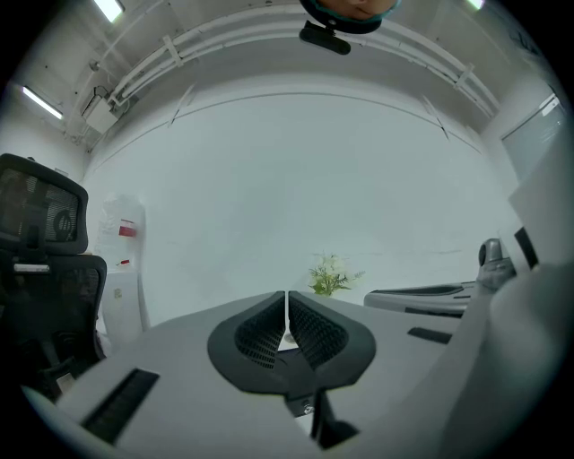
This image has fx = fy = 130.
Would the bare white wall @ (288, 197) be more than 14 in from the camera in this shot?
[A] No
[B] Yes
[B]
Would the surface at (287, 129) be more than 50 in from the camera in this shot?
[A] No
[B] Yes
[A]
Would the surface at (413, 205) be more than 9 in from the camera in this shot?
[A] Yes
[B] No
[A]
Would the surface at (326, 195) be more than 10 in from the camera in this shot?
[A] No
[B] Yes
[B]
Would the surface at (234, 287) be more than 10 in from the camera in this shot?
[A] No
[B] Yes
[B]
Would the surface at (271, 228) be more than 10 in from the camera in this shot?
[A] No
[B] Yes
[B]
